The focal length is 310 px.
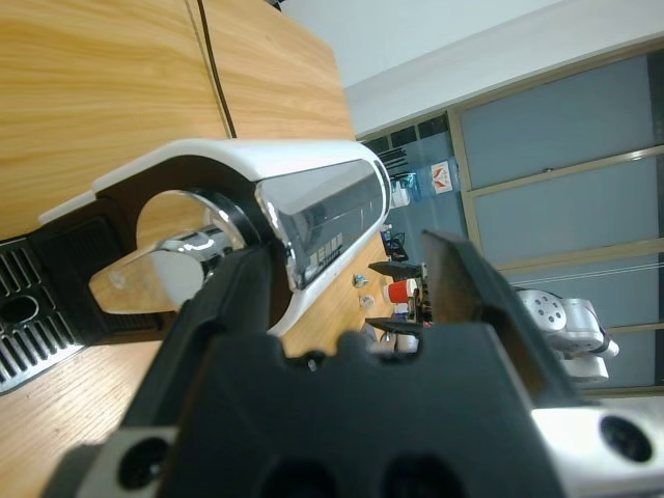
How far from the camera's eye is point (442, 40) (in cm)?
205.8

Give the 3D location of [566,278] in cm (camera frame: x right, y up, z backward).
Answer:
(179.7, -7.6, -242.0)

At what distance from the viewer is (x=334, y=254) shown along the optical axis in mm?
168

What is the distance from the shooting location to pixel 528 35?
1.92m

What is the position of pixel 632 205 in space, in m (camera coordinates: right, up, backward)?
(2.071, 0.445, -2.135)

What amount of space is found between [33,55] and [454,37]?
2.48 m

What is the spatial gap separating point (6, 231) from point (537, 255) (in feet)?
9.42

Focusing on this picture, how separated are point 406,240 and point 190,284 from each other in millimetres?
2689

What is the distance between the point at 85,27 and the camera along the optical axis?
0.870 feet

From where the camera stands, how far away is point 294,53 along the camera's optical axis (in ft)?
2.12

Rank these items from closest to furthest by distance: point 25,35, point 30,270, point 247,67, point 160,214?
point 160,214, point 30,270, point 25,35, point 247,67

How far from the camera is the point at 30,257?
0.19m

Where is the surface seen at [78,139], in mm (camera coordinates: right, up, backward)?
(-217, 108, -252)

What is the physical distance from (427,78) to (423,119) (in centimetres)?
31.7

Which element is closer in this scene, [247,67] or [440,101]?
[247,67]

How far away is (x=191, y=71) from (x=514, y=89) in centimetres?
250.0

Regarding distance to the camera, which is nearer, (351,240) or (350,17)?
(351,240)

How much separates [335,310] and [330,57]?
0.70m

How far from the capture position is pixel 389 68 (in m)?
2.22

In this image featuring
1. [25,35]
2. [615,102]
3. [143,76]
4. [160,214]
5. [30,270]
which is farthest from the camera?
[615,102]

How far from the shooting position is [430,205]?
8.422ft

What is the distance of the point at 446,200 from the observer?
8.253 ft

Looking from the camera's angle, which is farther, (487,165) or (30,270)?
(487,165)
